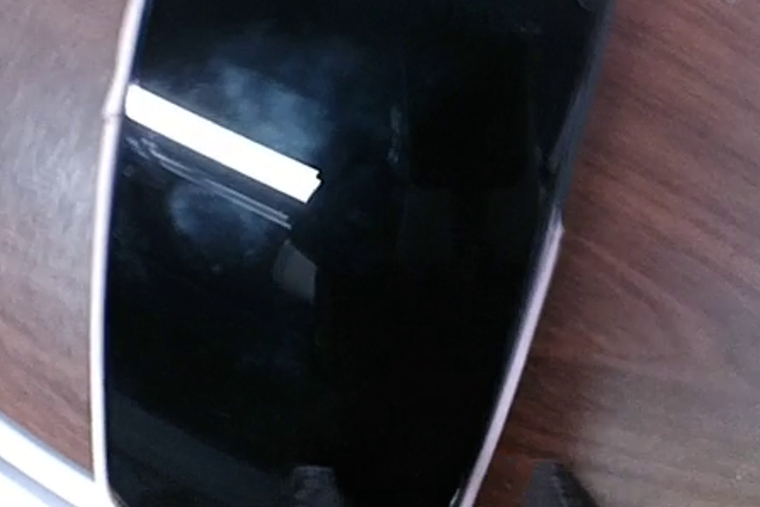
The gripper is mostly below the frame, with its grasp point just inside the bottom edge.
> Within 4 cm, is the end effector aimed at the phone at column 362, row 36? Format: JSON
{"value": false}
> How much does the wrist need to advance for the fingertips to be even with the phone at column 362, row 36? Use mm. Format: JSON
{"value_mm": 22}
